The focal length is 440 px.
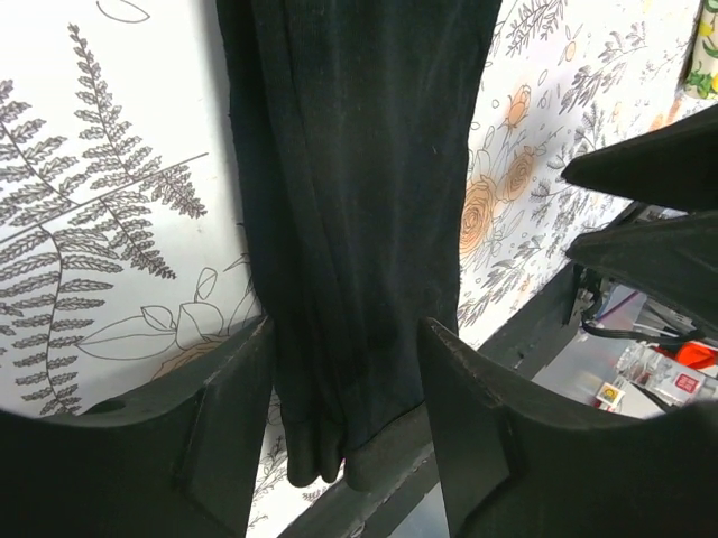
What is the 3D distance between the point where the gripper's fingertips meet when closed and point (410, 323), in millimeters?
28

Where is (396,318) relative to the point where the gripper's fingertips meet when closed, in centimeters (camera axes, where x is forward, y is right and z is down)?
(0.4, 1.7, -0.2)

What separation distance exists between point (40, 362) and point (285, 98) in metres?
0.086

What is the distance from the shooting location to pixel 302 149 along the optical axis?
10.2 centimetres

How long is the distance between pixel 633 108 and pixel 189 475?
1.193ft

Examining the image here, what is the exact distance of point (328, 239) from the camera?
117 mm

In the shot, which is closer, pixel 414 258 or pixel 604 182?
pixel 414 258

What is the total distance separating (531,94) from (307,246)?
156 mm

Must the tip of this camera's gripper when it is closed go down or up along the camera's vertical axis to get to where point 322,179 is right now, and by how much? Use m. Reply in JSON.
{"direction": "up", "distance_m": 0.041}

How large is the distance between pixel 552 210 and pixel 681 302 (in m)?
0.121

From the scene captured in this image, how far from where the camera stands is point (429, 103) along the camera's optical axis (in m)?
0.137

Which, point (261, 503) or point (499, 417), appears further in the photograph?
point (261, 503)

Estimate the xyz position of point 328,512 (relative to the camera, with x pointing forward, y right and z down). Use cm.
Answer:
(24.0, -1.2, 13.2)

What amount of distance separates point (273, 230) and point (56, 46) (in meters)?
0.062

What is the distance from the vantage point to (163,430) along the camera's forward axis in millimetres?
61

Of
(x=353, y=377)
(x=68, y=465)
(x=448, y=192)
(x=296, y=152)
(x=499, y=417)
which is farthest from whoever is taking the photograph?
(x=448, y=192)

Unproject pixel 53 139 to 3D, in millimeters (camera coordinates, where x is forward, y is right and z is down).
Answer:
(89, -61, -27)

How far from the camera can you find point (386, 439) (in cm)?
16.6

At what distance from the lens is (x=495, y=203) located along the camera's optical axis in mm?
227

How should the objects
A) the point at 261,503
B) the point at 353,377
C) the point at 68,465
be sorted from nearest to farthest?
the point at 68,465
the point at 353,377
the point at 261,503

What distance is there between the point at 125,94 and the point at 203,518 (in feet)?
0.287

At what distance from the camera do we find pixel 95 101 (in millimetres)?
92

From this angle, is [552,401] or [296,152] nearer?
[552,401]

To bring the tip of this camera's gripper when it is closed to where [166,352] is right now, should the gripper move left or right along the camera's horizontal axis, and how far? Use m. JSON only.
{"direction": "left", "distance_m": 0.052}

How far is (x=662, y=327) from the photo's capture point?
0.657m

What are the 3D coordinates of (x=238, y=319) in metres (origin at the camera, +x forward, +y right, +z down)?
(0.142, -0.036, 0.015)

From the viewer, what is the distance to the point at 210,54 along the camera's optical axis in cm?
10.3
